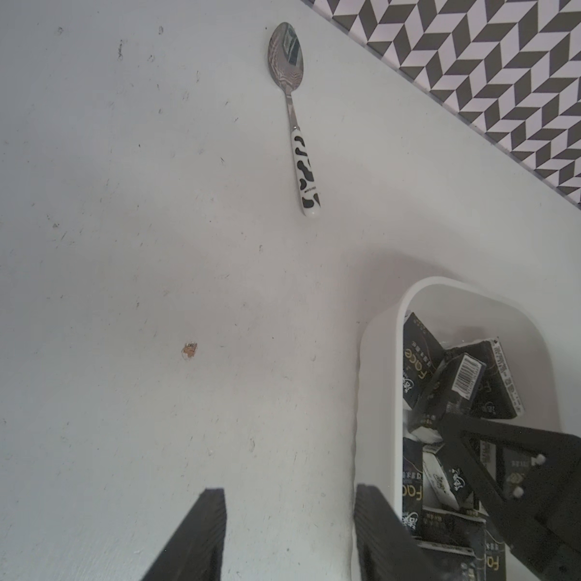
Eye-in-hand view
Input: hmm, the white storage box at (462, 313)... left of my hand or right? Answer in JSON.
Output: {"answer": "right"}
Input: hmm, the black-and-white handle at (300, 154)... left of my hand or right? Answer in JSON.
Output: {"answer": "right"}
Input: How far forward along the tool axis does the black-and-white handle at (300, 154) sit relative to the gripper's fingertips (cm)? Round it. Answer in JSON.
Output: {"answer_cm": 27}
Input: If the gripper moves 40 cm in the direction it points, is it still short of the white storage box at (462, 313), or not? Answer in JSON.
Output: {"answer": false}
